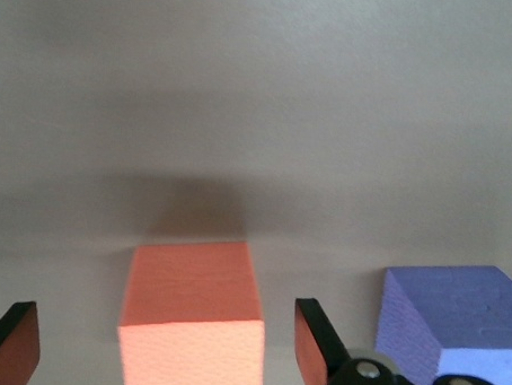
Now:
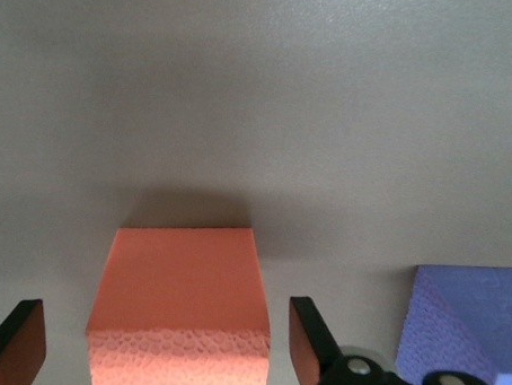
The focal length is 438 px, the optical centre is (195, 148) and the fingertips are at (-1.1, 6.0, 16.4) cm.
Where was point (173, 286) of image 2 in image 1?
[185, 289]
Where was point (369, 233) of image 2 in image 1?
[344, 241]
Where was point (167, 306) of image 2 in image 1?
[181, 305]
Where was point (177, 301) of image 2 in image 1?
[189, 301]
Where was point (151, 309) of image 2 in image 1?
[169, 308]
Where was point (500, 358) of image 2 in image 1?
[445, 337]
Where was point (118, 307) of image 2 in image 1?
[143, 306]
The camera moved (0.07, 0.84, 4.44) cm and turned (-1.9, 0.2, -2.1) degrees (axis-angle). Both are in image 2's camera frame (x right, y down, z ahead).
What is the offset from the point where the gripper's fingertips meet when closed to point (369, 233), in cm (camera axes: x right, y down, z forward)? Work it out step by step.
In image 1: (344, 241)
Lens distortion: small
Without the rotation = (344, 241) rotated by (1.9, -0.2, 2.1) degrees = (338, 231)
Shift in x = 338 − 369 = -31 px
Pixels from centre = 338 − 195 = 143 px
Depth = (focal length × move right − pixels from centre × move ahead) ÷ shift = (438 × 0.07 − 143 × 4.44) ÷ (-31) = (30.66 − 634.92) ÷ (-31) = -604.26 ÷ (-31) = 19.5 cm
Right of the camera = (x − centre x) × depth ÷ focal length = (369 − 195) × 19.5 ÷ 438 = 7.7 cm
Down from the camera = (y − centre y) × depth ÷ focal length = (233 − 148) × 19.5 ÷ 438 = 3.8 cm
Offset = (right, down, depth) − fingertips = (7.7, 3.8, 19.5) − (-1.1, 6.0, 16.4) = (8.8, -2.2, 3.1) cm
Would closing now pinch that exact spot? no
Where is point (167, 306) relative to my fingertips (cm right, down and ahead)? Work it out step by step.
In image 1: (181, 305)
Lens distortion: small
Without the rotation = (181, 305) rotated by (1.9, -0.2, 2.1) degrees = (174, 288)
Shift in y = 288 − 306 = -18 px
Pixels from centre = 288 − 148 = 140 px
Depth = (focal length × move down − pixels from centre × move ahead) ÷ shift = (438 × 0.84 − 140 × 4.44) ÷ (-18) = (367.92 − 621.6) ÷ (-18) = -253.68 ÷ (-18) = 14.1 cm
Right of the camera = (x − centre x) × depth ÷ focal length = (167 − 195) × 14.1 ÷ 438 = -0.9 cm
Down from the camera = (y − centre y) × depth ÷ focal length = (306 − 148) × 14.1 ÷ 438 = 5.1 cm
Offset = (right, down, depth) − fingertips = (-0.9, 5.1, 14.1) − (-1.1, 6.0, 16.4) = (0.2, -0.9, -2.3) cm
Would closing now pinch that exact spot? maybe
